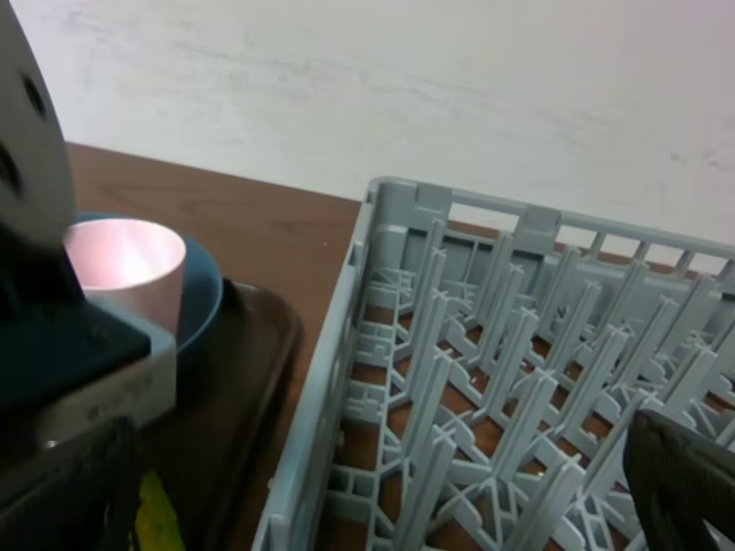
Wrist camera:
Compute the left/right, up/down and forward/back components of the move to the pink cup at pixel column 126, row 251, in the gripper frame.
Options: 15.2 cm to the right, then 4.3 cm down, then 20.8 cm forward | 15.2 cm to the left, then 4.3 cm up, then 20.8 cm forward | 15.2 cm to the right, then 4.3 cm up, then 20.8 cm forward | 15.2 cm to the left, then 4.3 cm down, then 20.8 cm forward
15.2 cm to the left, then 4.3 cm down, then 20.8 cm forward
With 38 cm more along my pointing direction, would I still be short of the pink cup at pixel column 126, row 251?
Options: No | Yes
No
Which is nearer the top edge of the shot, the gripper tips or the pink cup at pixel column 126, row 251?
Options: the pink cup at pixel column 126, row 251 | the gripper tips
the pink cup at pixel column 126, row 251
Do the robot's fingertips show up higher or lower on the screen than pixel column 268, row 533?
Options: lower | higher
higher
